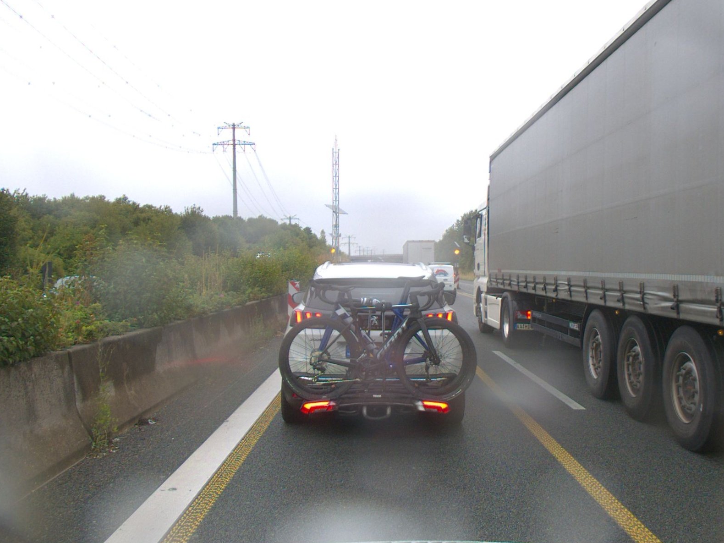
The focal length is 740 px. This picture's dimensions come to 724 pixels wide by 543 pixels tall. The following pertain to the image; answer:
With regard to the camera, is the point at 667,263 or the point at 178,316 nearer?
the point at 667,263

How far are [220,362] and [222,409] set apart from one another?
2285mm

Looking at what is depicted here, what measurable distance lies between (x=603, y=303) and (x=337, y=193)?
57437 millimetres

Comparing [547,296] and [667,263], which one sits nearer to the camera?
[667,263]

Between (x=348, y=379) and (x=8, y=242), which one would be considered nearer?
(x=348, y=379)

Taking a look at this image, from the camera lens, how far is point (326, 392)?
6174mm

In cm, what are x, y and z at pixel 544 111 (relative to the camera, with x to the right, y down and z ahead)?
(289, -242, 1159)

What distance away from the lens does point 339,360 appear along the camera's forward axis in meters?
6.65

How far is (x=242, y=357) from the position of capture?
12.6m

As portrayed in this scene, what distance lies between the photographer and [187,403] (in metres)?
8.48

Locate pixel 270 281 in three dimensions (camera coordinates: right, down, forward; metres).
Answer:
(-2.19, 0.23, 17.87)

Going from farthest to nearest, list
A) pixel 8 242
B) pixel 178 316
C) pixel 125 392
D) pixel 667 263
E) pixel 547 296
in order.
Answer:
1. pixel 8 242
2. pixel 547 296
3. pixel 178 316
4. pixel 125 392
5. pixel 667 263

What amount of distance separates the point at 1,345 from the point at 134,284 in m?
4.02

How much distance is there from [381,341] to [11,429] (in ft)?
9.96

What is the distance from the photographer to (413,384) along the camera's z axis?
612cm

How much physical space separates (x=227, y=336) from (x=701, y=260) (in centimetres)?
817

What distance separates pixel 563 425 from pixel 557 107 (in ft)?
17.1

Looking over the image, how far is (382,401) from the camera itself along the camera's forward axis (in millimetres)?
5979

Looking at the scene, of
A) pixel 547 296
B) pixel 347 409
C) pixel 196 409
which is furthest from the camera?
pixel 547 296

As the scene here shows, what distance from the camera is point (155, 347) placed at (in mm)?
8445

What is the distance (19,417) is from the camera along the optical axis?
5272 mm

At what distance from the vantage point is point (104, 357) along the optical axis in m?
6.78

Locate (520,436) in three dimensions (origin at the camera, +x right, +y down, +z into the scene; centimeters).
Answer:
(146, 145, 676)
